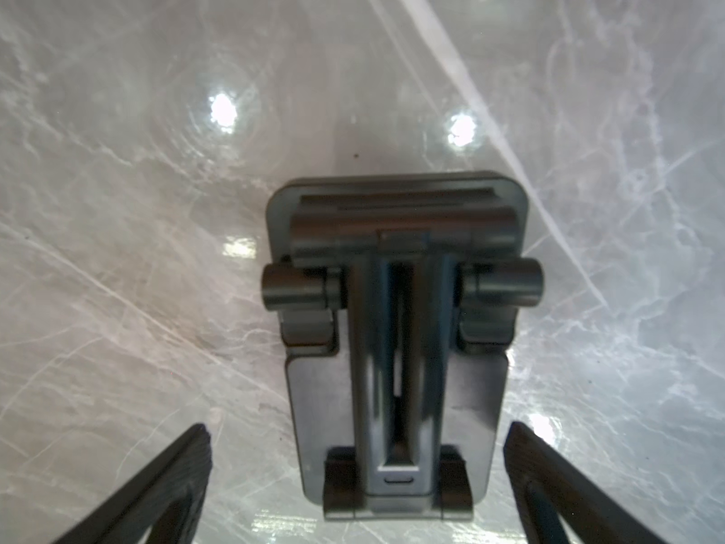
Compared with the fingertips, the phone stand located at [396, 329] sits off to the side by 0.9cm right.
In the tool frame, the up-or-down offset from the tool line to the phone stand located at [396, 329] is 3.9cm up.
